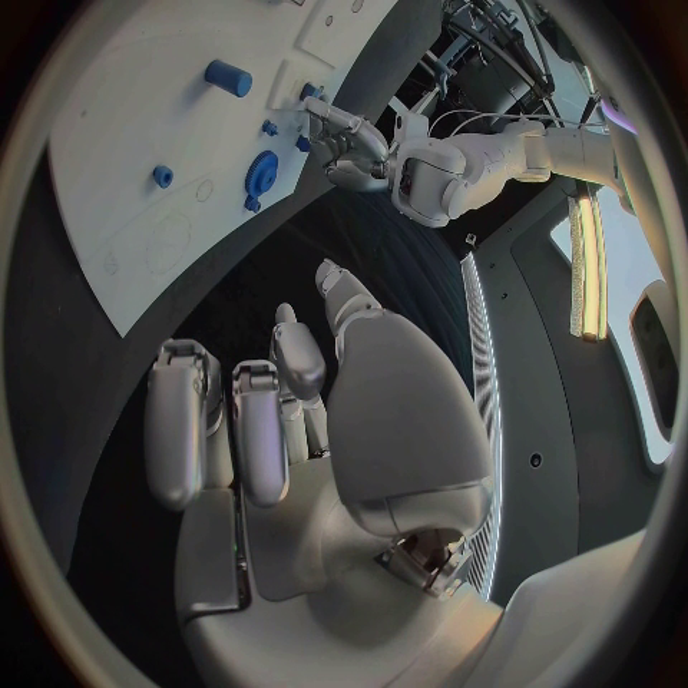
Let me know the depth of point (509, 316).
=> 1.38 m
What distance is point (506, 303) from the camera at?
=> 1.47 m
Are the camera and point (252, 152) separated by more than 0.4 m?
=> no
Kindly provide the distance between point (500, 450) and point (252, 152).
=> 1.58 m
